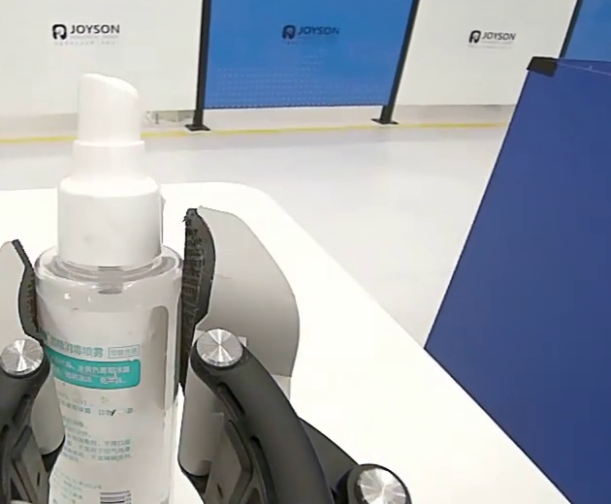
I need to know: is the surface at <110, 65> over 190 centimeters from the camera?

yes

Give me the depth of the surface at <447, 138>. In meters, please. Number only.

3.662

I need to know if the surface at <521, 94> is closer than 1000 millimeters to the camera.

yes

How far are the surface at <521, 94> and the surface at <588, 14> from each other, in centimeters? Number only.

474.7

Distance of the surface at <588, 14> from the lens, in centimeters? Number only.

443.5

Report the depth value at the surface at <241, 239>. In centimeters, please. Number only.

11.2

